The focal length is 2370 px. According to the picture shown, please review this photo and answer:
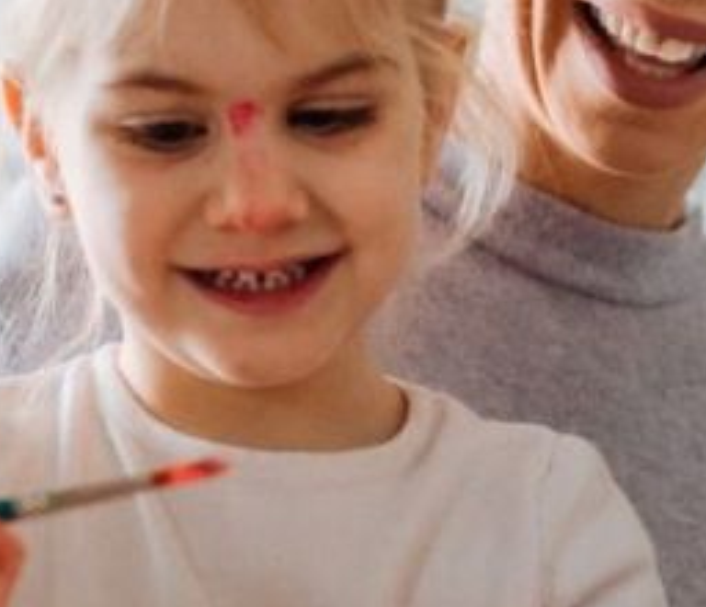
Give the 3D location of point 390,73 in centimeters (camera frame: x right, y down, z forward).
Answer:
(1, -9, 90)

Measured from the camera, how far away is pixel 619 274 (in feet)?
4.09

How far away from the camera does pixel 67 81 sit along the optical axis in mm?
903

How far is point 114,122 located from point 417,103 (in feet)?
0.41

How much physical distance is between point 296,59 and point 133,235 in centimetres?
9

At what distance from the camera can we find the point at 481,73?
45.9 inches

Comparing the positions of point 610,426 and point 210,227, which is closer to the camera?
point 210,227

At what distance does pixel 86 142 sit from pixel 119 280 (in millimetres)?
53

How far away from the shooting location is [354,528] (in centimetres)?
92

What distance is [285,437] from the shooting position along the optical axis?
94 centimetres

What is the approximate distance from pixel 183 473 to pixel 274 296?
0.15 meters

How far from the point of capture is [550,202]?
1.24 m

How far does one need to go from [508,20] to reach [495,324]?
158 millimetres

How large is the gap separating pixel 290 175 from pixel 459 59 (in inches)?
5.2

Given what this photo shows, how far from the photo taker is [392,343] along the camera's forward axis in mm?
1176

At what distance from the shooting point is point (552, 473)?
96 centimetres

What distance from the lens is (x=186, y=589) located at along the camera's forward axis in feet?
2.92

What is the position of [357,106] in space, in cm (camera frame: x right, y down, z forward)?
(0, -7, 90)

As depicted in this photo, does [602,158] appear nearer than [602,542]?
No

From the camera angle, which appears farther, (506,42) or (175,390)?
(506,42)

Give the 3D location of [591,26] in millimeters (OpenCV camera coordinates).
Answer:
(121, -141, 1205)
